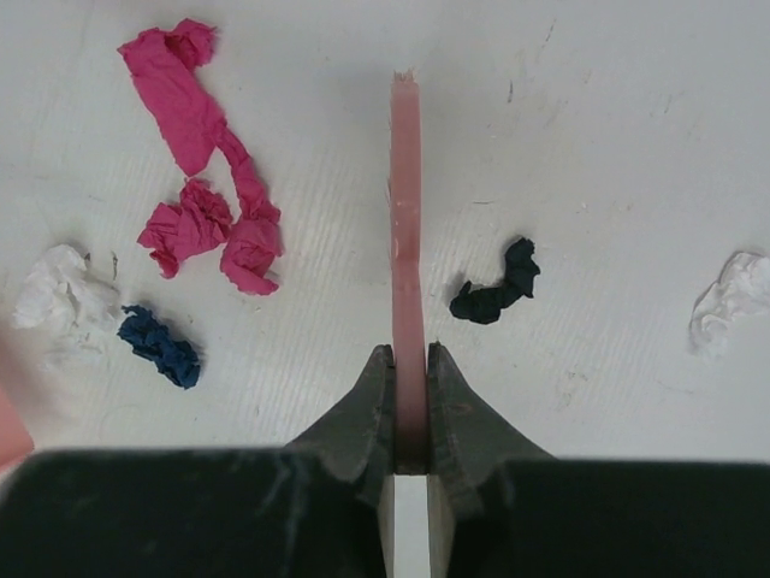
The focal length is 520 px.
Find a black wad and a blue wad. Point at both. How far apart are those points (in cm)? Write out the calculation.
Black wad: pixel (501, 292), depth ≈ 32.7 cm
Blue wad: pixel (160, 346), depth ≈ 31.6 cm
Difference in the image plane ≈ 21.2 cm
Depth difference = 32.7 − 31.6 = 1.1 cm
Distance = √(difference in the image plane² + depth difference²) = √(21.2² + 1.1²) = 21.2 cm
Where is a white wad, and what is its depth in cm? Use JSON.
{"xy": [58, 300], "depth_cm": 31.9}
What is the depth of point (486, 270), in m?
0.334
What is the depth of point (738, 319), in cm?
35.2
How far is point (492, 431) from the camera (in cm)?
8.4
